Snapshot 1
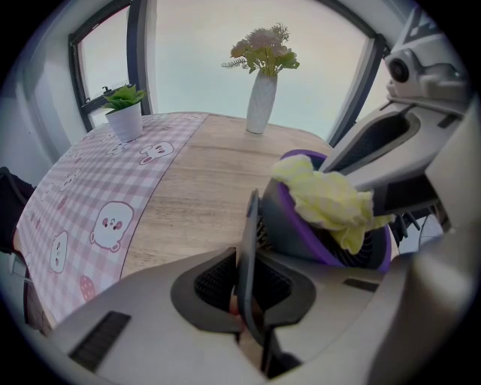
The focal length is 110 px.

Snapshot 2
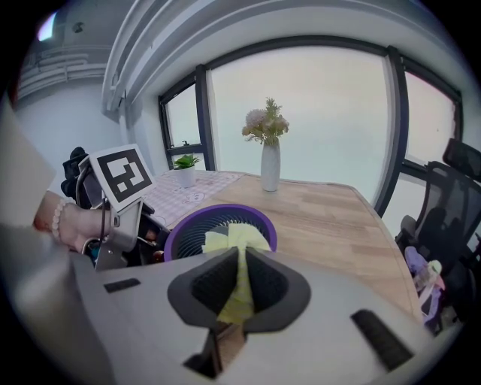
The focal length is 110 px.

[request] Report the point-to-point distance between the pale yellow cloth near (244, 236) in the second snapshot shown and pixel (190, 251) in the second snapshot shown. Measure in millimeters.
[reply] 98
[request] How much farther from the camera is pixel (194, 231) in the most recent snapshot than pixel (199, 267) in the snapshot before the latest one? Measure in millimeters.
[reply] 108
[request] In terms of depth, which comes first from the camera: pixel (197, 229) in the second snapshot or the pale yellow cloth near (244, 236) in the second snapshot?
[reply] pale yellow cloth near (244, 236) in the second snapshot
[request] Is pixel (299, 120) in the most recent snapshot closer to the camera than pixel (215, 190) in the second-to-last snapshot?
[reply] No
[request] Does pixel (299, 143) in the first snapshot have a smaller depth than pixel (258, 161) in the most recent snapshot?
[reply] Yes
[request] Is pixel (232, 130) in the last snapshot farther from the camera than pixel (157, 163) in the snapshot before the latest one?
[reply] Yes
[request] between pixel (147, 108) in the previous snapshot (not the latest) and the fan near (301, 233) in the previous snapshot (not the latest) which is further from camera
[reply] pixel (147, 108) in the previous snapshot (not the latest)
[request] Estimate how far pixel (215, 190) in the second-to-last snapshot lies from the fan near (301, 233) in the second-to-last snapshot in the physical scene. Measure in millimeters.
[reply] 138
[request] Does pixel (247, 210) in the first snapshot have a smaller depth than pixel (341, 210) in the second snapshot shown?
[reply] Yes
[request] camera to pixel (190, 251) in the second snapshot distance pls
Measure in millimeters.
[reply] 154
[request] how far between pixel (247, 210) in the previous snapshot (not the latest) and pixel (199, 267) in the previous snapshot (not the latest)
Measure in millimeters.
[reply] 104
